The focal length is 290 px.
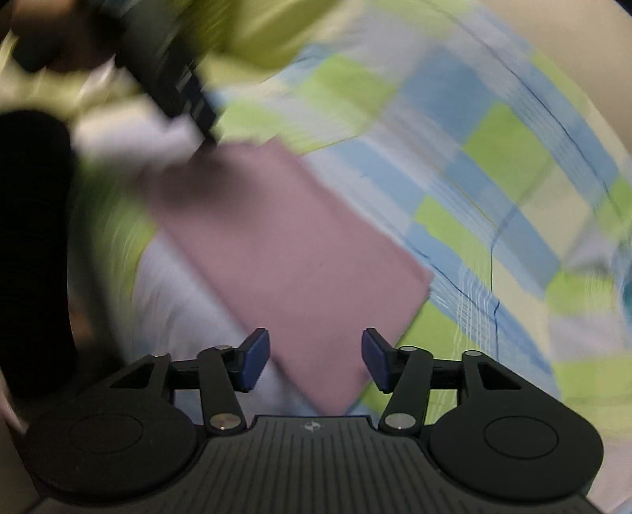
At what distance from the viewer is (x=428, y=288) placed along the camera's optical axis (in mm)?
336

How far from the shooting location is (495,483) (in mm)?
35

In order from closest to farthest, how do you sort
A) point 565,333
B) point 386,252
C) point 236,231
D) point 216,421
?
point 216,421 < point 236,231 < point 386,252 < point 565,333

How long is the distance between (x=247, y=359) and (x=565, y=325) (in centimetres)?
59.6

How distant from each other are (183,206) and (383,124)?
46.3 centimetres

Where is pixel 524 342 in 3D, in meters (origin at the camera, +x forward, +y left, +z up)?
(0.375, -0.335, -0.116)

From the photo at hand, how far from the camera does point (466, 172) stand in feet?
1.788

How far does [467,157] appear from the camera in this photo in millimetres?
532

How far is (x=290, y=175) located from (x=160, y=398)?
1.051 ft

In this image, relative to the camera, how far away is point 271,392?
19.6cm

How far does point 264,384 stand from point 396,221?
0.312 meters

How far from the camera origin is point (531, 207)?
0.520 metres

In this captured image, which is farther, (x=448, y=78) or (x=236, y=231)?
(x=448, y=78)

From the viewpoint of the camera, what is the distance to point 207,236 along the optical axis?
0.246 meters

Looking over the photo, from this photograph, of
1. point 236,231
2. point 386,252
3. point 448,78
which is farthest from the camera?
point 448,78

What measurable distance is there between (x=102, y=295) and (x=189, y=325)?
0.101 m

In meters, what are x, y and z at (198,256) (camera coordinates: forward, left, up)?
(0.234, 0.094, 0.010)

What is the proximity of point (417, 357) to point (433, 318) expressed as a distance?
24.3cm

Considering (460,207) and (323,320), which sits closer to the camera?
(323,320)

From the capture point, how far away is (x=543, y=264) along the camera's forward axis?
1.763ft

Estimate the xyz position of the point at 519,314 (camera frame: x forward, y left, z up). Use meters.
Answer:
(0.424, -0.359, -0.080)

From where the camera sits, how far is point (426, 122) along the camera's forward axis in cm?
52.6
